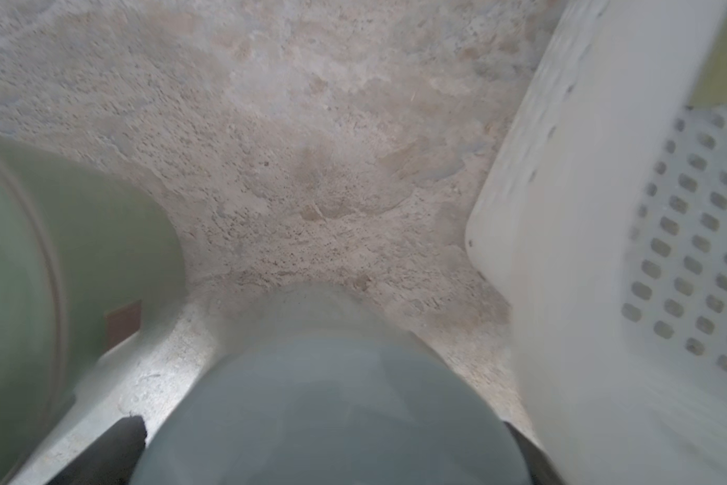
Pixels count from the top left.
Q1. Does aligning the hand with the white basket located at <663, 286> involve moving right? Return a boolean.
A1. True

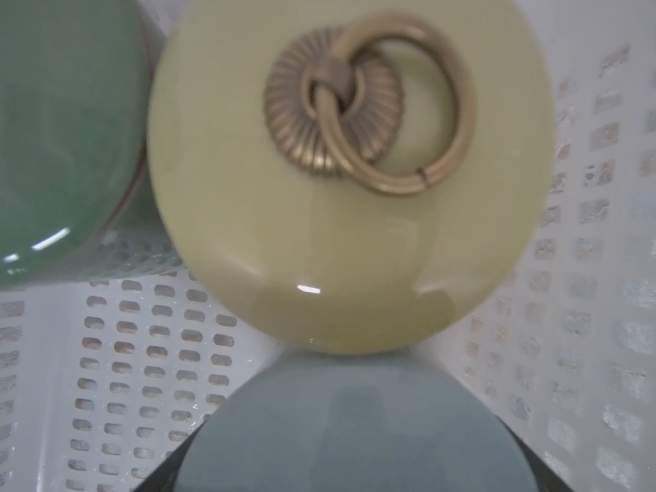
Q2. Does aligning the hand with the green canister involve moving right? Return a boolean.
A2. False

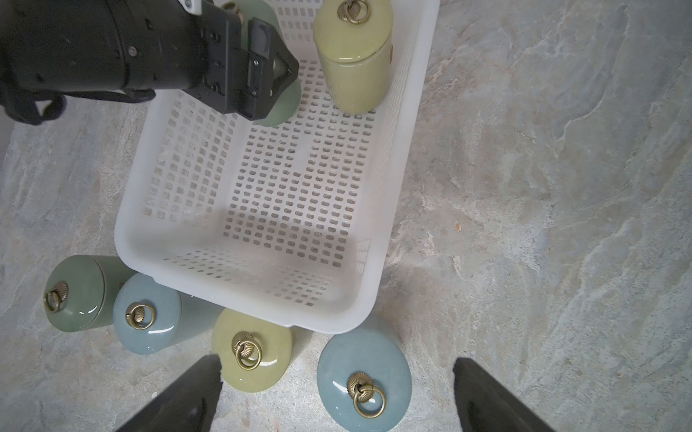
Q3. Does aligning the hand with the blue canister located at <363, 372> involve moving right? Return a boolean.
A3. True

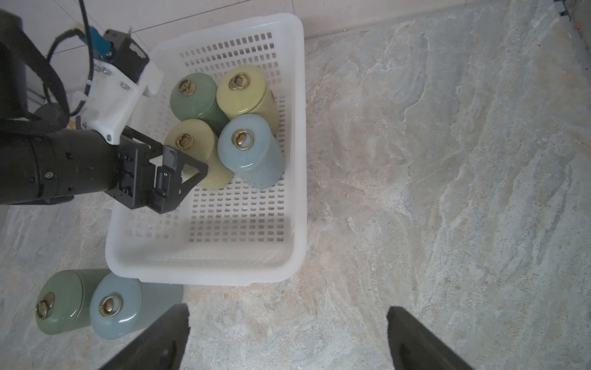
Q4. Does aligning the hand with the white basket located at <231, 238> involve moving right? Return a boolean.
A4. False

